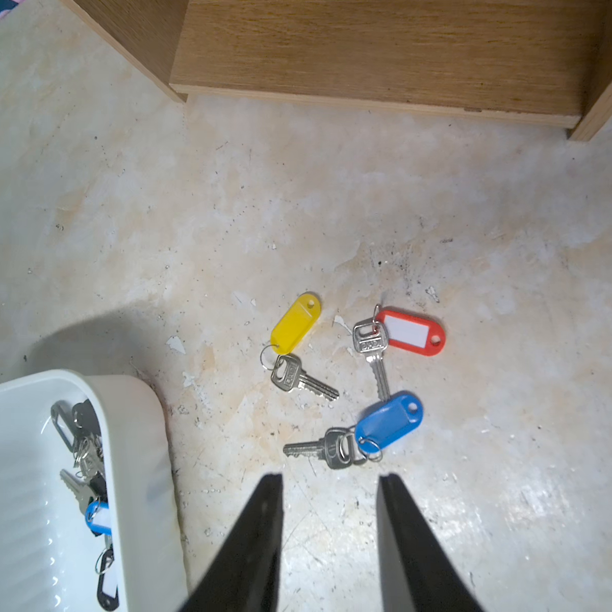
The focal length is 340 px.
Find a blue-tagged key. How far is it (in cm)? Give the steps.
Pixel: (398, 417)
Endpoints: (358, 445), (420, 401)
Span in pixels = √((420 - 358)² + (445 - 401)²) = 76 px
Physical span ≈ 4.9 cm
Depth = focal length × physical span / span in pixels = 340 × 4.9 / 76 = 21.9 cm
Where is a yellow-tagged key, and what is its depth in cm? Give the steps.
Pixel: (303, 313)
Endpoints: (274, 350), (317, 296)
Span in pixels = √((317 - 274)² + (350 - 296)²) = 69 px
Physical span ≈ 5.0 cm
Depth = focal length × physical span / span in pixels = 340 × 5.0 / 69 = 24.6 cm
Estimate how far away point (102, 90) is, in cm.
33.5
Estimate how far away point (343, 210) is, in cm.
25.3
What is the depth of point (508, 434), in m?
0.210
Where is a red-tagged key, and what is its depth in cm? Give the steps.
Pixel: (415, 332)
Endpoints: (384, 325), (445, 341)
Span in pixels = √((445 - 384)² + (341 - 325)²) = 63 px
Physical span ≈ 4.0 cm
Depth = focal length × physical span / span in pixels = 340 × 4.0 / 63 = 21.6 cm
